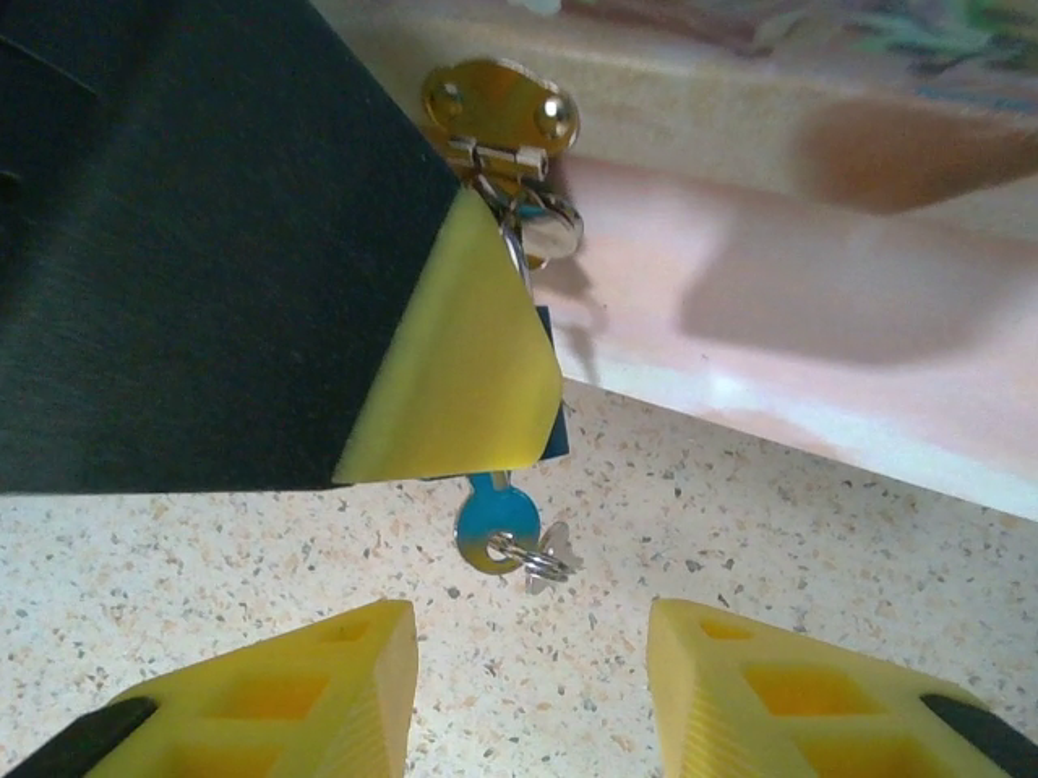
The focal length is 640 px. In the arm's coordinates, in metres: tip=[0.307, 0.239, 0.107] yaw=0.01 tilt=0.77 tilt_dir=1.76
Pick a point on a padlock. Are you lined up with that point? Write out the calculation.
Padlock: pixel (555, 438)
Spot straight below the gripper: (587, 611)
Offset right in the image ≈ 0.004 m
Offset up in the image ≈ 0.030 m
Image right, in the arm's axes = (cos(yaw), sin(yaw)) = (cos(0.01), sin(0.01)) = (1.000, 0.010)
Image up, in the arm's axes = (-sin(yaw), cos(yaw)) = (-0.010, 1.000)
Move = offset right × image right + offset up × image up = 0.004 × (1.000, 0.010) + 0.030 × (-0.010, 1.000) = (0.004, 0.030) m
New position = tip + move = (0.307, 0.239) + (0.004, 0.030) = (0.311, 0.269) m
Length of the move = √(0.004² + 0.030²) = 0.030 m
Lined up (within 0.02 m)? 0.030 ≥ 0.02, so no
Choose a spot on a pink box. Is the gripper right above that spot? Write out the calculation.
Pink box: pixel (779, 308)
Spot straight below the gripper: (587, 611)
Offset right in the image ≈ 0.043 m
Offset up in the image ≈ 0.052 m
Image right, in the arm's axes = (cos(yaw), sin(yaw)) = (cos(0.01), sin(0.01)) = (1.000, 0.010)
Image up, in the arm's axes = (-sin(yaw), cos(yaw)) = (-0.010, 1.000)
Move = offset right × image right + offset up × image up = 0.043 × (1.000, 0.010) + 0.052 × (-0.010, 1.000) = (0.042, 0.052) m
New position = tip + move = (0.307, 0.239) + (0.042, 0.052) = (0.349, 0.291) m
Length of the move = √(0.042² + 0.052²) = 0.067 m
Lined up (within 0.02 m)? 0.067 ≥ 0.02, so no
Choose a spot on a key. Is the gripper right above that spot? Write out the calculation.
Key: pixel (495, 524)
Spot straight below the gripper: (587, 611)
Offset right in the image ≈ -0.007 m
Offset up in the image ≈ 0.017 m
Image right, in the arm's axes = (cos(yaw), sin(yaw)) = (cos(0.01), sin(0.01)) = (1.000, 0.010)
Image up, in the arm's axes = (-sin(yaw), cos(yaw)) = (-0.010, 1.000)
Move = offset right × image right + offset up × image up = -0.007 × (1.000, 0.010) + 0.017 × (-0.010, 1.000) = (-0.007, 0.017) m
New position = tip + move = (0.307, 0.239) + (-0.007, 0.017) = (0.300, 0.256) m
Length of the move = √((-0.007)² + 0.017²) = 0.018 m
Lined up (within 0.02 m)? 0.018 < 0.02, so yes
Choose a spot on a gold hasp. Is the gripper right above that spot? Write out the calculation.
Gold hasp: pixel (495, 104)
Spot straight below the gripper: (587, 611)
Offset right in the image ≈ 0.001 m
Offset up in the image ≈ 0.072 m
Image right, in the arm's axes = (cos(yaw), sin(yaw)) = (cos(0.01), sin(0.01)) = (1.000, 0.010)
Image up, in the arm's axes = (-sin(yaw), cos(yaw)) = (-0.010, 1.000)
Move = offset right × image right + offset up × image up = 0.001 × (1.000, 0.010) + 0.072 × (-0.010, 1.000) = (0.000, 0.072) m
New position = tip + move = (0.307, 0.239) + (0.000, 0.072) = (0.307, 0.311) m
Length of the move = √(0.000² + 0.072²) = 0.072 m
Lined up (within 0.02 m)? 0.072 ≥ 0.02, so no
